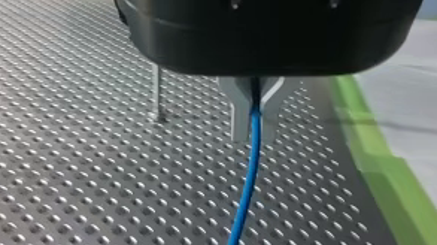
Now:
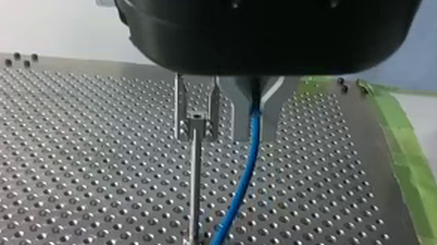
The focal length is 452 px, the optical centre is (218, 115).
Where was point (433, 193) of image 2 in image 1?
[349, 81]
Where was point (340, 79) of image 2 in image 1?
hidden
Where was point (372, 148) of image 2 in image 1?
hidden
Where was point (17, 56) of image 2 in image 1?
out of view
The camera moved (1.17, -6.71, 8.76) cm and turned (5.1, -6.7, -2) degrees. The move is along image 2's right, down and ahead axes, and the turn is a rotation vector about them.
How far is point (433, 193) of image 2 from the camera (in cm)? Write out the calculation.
In image 1: (349, 81)
Lens distortion: small
Corrected for the turn = (349, 81) rotated by (-5.1, 6.7, 2) degrees = (409, 126)
Parallax in y = 126 - 193 = -67 px
Pixels from centre = 126 - 115 = 11 px
Depth = (focal length * move down - pixels from centre * move ahead) / parallax = (452 * (-6.71) - 11 * 8.76) / (-67) = (-3032.92 - 96.36) / (-67) = -3129.28 / (-67) = 46.7 cm
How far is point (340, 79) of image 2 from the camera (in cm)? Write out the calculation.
In image 1: hidden, so can't triangulate
Depth by eye ~ 73.4 cm
